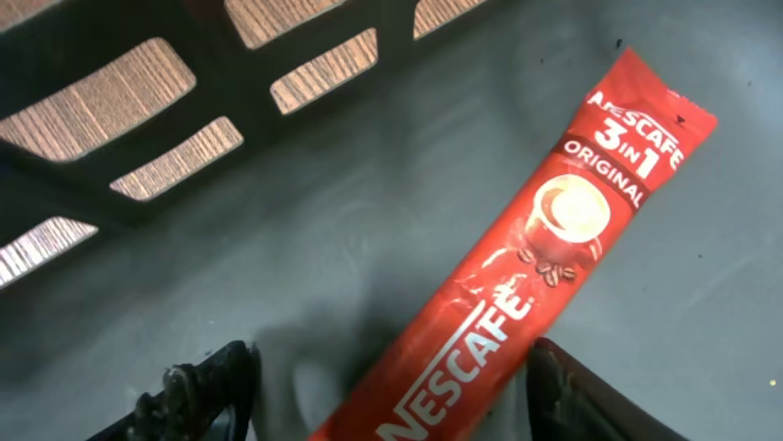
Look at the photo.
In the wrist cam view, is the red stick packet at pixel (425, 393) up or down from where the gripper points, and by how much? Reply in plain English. In the gripper's frame, the red stick packet sits relative to its pointing line, up or down, at 0.3 cm down.
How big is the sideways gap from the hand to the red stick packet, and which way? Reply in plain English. With respect to the gripper tips, the lateral displacement of the red stick packet is 0.8 cm to the right.
